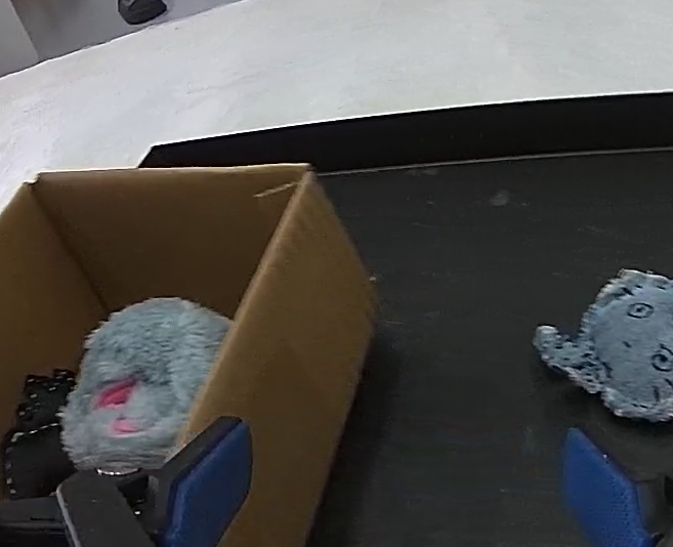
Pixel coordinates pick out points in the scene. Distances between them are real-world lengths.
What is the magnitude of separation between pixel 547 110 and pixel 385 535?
218 mm

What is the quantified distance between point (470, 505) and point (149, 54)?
1.758 feet

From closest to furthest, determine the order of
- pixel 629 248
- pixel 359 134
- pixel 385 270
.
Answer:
pixel 629 248
pixel 385 270
pixel 359 134

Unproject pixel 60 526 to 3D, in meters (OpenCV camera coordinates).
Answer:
(-0.035, 0.031, 0.088)

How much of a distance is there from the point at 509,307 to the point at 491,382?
0.039 metres

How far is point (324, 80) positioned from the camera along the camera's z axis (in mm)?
526

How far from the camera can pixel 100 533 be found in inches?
3.16

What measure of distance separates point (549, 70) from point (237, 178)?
0.257 metres

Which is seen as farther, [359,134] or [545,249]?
[359,134]

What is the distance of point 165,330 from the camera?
0.887 ft

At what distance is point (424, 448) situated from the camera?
0.281 m

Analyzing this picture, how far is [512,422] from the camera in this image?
0.277 metres

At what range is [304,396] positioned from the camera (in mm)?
252

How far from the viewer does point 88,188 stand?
1.028 ft

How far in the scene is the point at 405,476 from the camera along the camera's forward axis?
27.4 cm

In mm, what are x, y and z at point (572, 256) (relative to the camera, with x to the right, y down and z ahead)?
(103, -7, 325)

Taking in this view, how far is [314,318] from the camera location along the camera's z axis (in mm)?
260

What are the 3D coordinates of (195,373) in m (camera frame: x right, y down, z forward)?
(-0.048, 0.034, 0.256)

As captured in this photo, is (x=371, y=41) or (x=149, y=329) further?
(x=371, y=41)

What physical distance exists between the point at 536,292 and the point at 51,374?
0.709ft

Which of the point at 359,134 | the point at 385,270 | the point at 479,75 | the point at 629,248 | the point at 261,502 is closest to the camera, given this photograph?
the point at 261,502

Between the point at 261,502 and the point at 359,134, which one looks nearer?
the point at 261,502

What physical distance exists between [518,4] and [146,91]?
0.993ft
